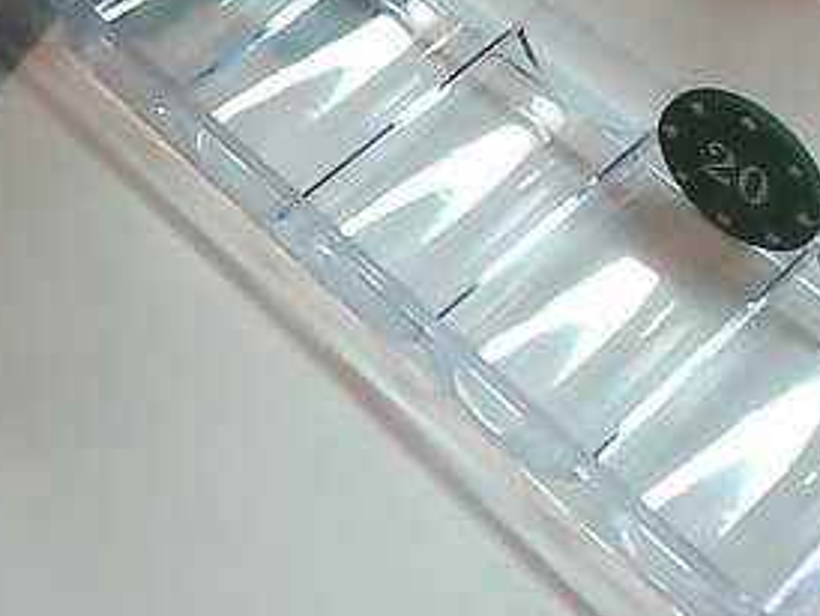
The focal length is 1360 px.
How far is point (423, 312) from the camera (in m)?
0.285
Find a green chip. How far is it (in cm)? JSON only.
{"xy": [740, 162], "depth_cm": 26.9}
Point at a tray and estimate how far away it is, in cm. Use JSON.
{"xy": [698, 411], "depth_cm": 26.9}
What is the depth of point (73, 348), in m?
0.288
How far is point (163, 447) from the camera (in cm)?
27.4
